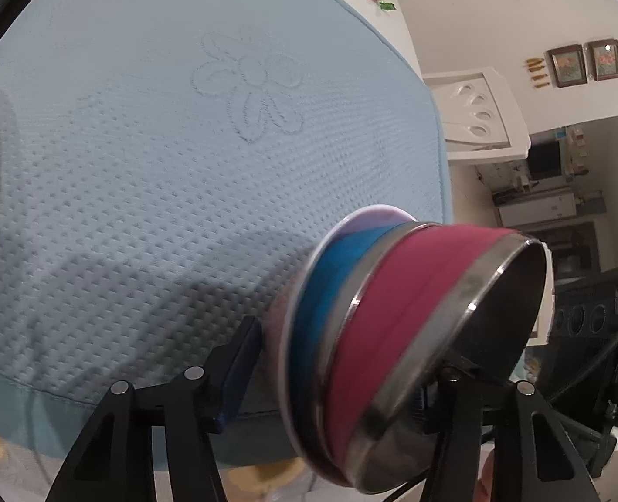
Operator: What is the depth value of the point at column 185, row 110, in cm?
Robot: Approx. 12 cm.
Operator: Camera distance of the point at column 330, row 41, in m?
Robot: Approx. 0.21 m.
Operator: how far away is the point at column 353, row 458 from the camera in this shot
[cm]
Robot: Approx. 6 cm.
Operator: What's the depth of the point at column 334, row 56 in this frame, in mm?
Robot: Approx. 211 mm.
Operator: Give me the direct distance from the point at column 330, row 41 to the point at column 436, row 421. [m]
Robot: Approx. 0.31 m.
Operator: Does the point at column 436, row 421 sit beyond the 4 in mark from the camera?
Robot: Nope.
